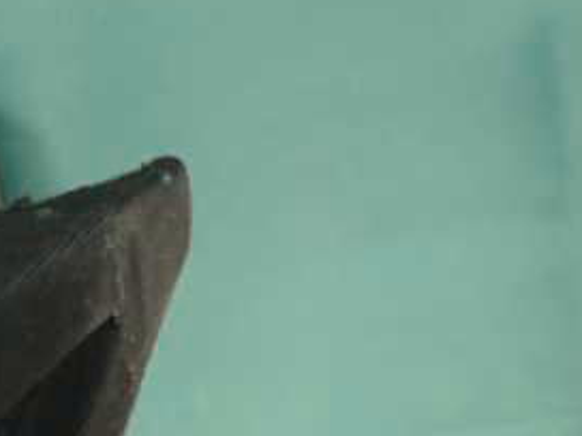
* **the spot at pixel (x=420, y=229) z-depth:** 45.7 cm
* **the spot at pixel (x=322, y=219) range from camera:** 45.6 cm
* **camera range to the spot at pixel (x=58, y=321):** 13.0 cm
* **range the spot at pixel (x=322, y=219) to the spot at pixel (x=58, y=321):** 32.7 cm
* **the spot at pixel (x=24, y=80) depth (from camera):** 43.9 cm
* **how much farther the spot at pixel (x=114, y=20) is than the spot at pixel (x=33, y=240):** 29.8 cm
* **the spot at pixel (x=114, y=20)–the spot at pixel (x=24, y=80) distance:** 3.5 cm
